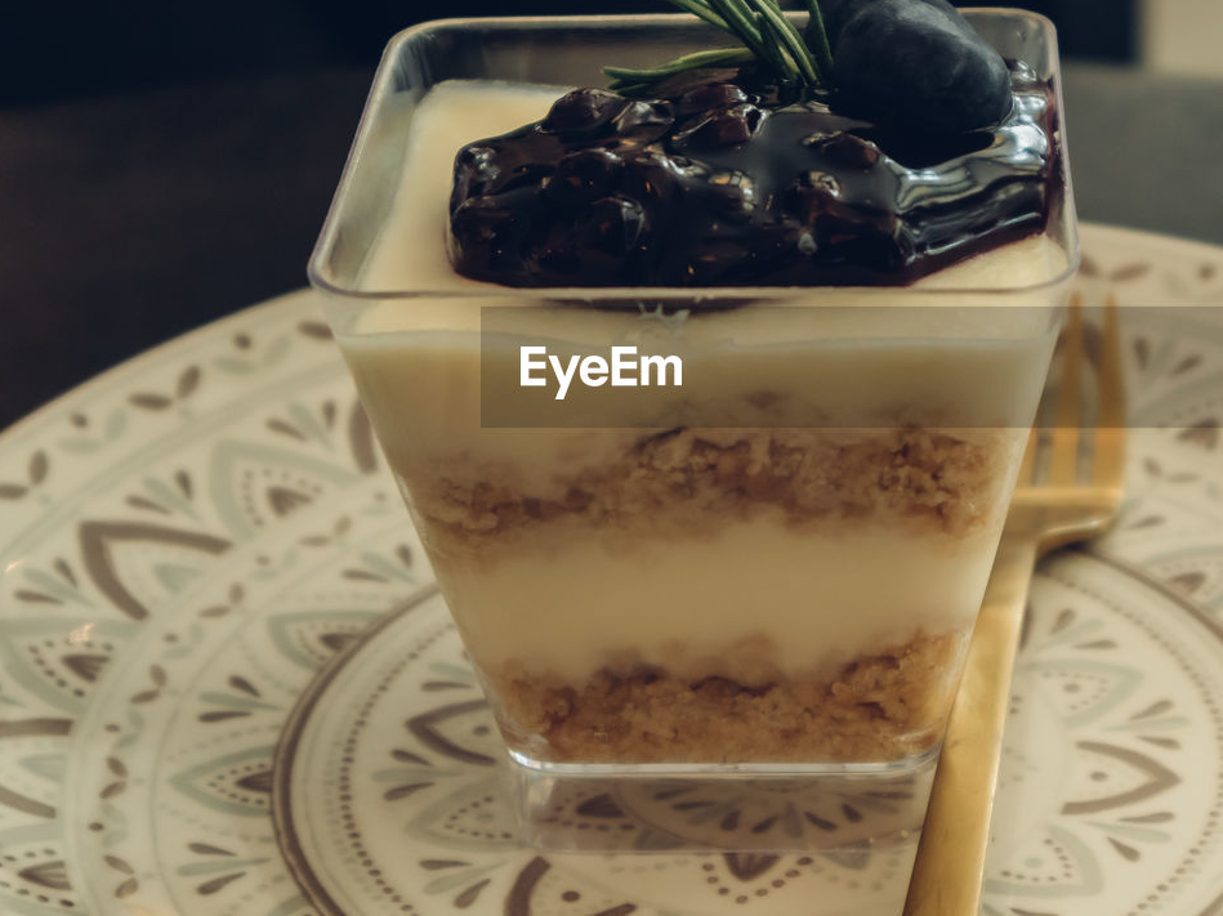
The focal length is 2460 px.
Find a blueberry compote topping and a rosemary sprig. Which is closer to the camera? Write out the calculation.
Blueberry compote topping: pixel (745, 192), depth ≈ 19.2 cm
Rosemary sprig: pixel (732, 18), depth ≈ 21.8 cm
Compare the depths: 19.2 < 21.8
Closer: blueberry compote topping
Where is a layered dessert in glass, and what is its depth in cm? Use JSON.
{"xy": [753, 400], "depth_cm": 19.5}
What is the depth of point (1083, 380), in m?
0.278
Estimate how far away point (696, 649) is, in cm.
21.3
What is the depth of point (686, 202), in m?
0.191
